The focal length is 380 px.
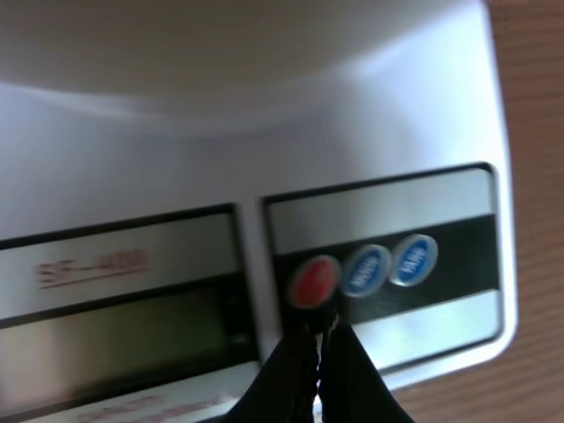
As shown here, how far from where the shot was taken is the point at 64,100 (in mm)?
92

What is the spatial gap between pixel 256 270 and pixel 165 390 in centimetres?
3.7

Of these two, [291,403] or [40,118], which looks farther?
[40,118]

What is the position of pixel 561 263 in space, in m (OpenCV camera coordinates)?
(0.103, 0.019, 0.130)

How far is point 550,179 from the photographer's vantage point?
129 millimetres

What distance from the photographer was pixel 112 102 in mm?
93

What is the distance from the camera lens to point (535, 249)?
5.05 inches

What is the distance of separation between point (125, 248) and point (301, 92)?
0.057 meters

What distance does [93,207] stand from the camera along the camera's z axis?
91 millimetres

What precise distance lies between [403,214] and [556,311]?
8.2 centimetres

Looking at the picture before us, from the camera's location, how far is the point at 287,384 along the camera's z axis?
6.4 cm

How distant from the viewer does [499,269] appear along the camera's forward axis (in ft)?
0.352

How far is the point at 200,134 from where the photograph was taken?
9.3 centimetres

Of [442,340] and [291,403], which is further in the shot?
[442,340]

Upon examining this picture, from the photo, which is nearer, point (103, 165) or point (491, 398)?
point (103, 165)

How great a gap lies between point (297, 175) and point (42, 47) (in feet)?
0.219

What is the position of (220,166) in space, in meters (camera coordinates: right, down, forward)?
(-0.014, -0.011, 0.094)
